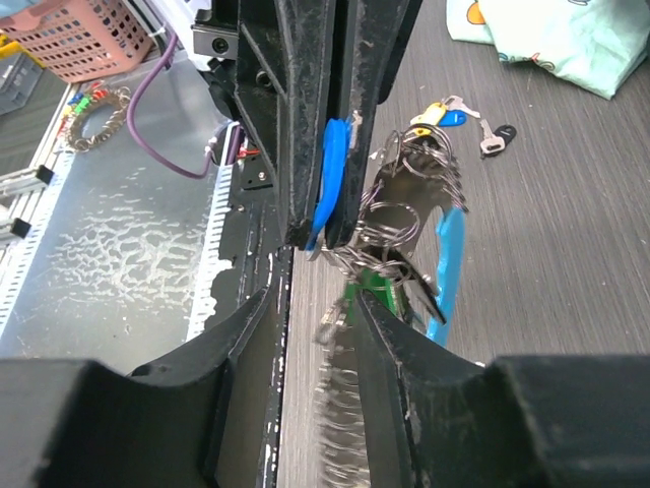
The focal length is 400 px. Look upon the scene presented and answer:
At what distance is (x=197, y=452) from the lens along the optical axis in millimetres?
61

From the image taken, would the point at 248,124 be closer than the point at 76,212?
Yes

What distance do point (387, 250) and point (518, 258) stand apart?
0.29m

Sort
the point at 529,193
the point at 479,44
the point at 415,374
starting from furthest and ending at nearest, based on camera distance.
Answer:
the point at 479,44
the point at 529,193
the point at 415,374

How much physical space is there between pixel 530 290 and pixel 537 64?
0.27 metres

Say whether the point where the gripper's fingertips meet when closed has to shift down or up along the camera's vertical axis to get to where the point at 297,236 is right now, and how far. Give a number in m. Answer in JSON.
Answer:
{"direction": "up", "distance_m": 0.021}

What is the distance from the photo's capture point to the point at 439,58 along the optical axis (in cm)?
54.5

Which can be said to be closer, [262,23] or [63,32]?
[262,23]

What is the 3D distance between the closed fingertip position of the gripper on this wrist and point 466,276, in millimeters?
289

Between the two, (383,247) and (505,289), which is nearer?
(383,247)

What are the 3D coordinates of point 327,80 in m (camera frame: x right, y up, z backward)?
(0.002, 0.041, -0.096)

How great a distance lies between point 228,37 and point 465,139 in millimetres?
388

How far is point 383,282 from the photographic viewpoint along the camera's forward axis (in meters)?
0.15

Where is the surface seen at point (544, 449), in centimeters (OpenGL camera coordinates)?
(1.7, -1.5, -3.0)

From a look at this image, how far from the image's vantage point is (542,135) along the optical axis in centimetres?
43.8

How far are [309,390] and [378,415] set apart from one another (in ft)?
1.08

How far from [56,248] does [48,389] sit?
0.72 metres

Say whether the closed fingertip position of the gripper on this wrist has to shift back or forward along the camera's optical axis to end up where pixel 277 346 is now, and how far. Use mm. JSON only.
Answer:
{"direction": "forward", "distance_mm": 282}

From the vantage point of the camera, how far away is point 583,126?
0.43m

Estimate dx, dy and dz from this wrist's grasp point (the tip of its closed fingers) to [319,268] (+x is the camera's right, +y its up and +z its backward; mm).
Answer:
(2, -5, -309)

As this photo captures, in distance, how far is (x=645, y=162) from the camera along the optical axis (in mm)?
387

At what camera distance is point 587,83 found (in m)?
0.43

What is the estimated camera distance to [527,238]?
1.289ft

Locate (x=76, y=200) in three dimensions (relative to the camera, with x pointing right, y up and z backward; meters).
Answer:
(-0.415, 0.082, -0.677)

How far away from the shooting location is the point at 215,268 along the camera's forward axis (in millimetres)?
504

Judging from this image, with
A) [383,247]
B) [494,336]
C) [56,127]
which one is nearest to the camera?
[383,247]

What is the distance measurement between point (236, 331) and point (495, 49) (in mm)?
564
